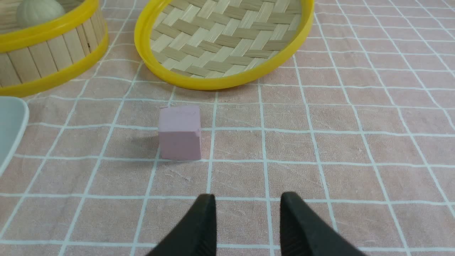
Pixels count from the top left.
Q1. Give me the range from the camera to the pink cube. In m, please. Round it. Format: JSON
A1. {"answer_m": 0.26}

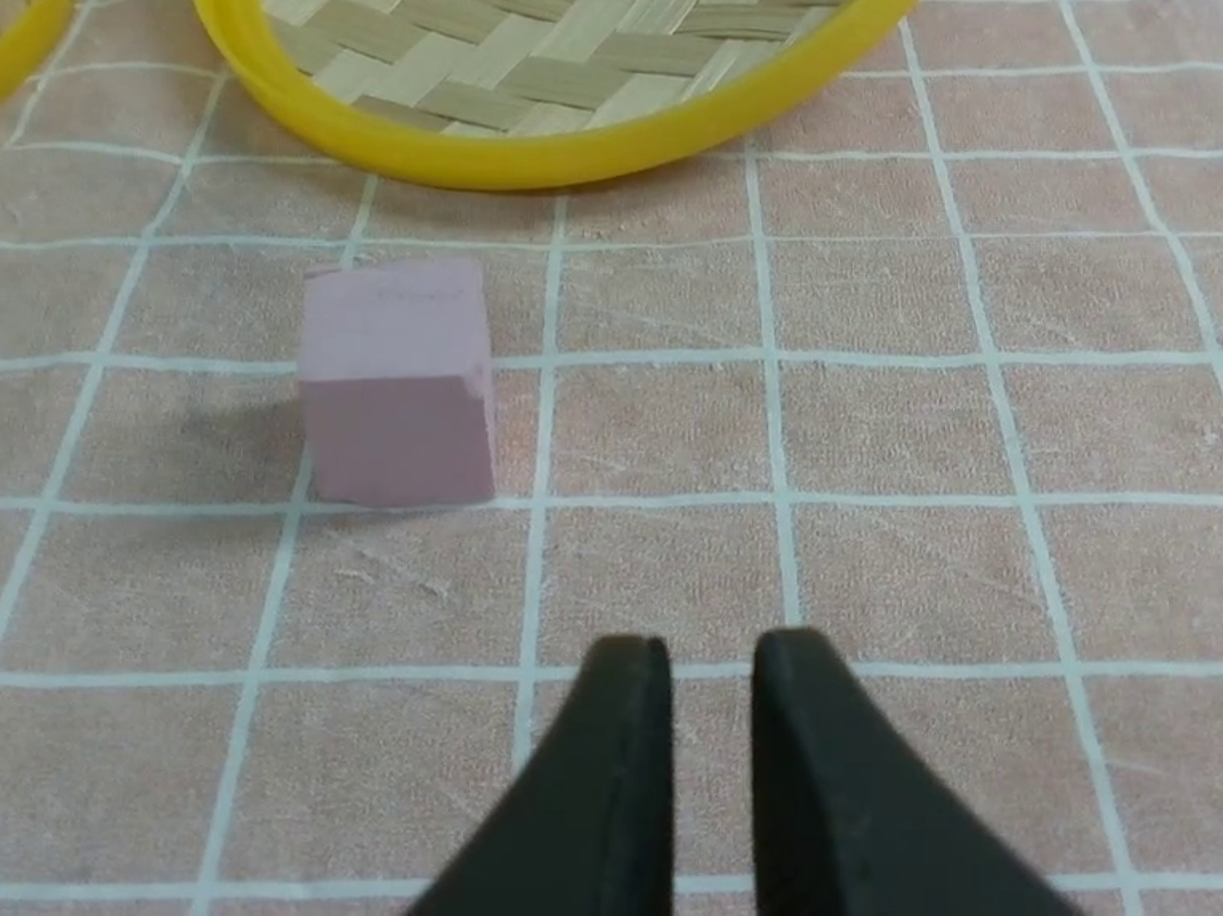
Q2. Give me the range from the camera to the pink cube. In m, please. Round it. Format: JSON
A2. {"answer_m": 0.26}

